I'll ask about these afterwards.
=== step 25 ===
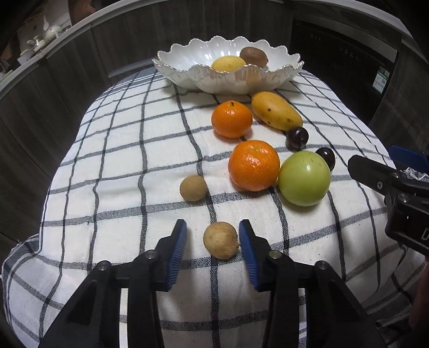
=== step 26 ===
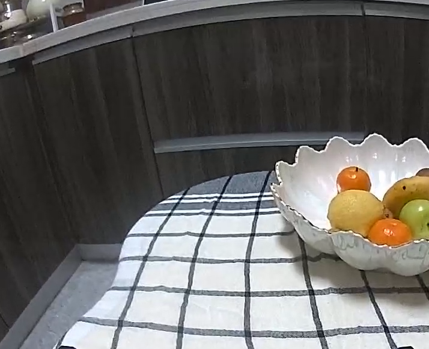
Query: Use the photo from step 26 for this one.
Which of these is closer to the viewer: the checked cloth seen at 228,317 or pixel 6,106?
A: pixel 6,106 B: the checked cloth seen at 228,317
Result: B
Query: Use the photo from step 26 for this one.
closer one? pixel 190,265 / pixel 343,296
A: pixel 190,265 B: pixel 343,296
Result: B
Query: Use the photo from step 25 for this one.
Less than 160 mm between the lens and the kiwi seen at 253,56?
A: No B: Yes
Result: A
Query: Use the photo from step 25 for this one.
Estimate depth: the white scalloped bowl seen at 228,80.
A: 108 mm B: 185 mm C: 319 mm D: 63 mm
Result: B
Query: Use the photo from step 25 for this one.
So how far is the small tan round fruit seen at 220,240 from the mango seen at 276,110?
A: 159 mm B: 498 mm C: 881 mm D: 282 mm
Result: A
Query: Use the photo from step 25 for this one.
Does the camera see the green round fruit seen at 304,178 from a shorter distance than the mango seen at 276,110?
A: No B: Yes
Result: B
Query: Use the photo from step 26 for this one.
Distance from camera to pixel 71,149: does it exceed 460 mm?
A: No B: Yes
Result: B
